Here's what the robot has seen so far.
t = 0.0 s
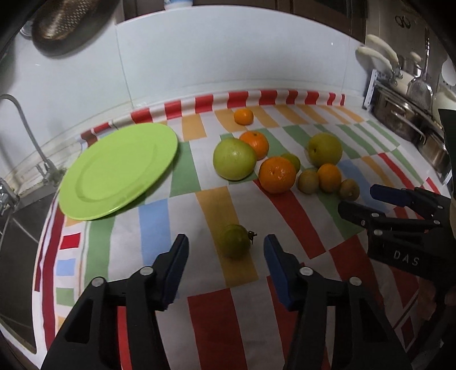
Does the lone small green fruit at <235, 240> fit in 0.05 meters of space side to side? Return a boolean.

True

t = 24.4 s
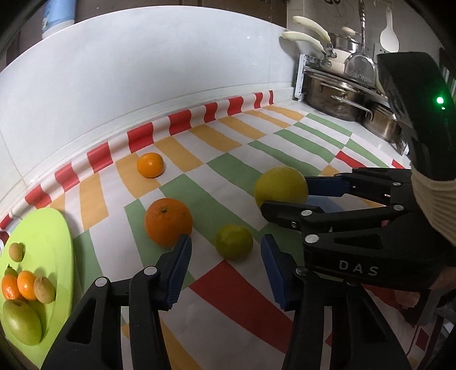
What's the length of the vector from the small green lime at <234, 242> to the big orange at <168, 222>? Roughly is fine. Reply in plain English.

Going straight from the small green lime at <234, 242> to the big orange at <168, 222> covers 0.05 meters.

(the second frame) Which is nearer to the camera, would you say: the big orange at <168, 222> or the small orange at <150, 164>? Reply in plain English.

Between the small orange at <150, 164> and the big orange at <168, 222>, the nearer to the camera turns out to be the big orange.

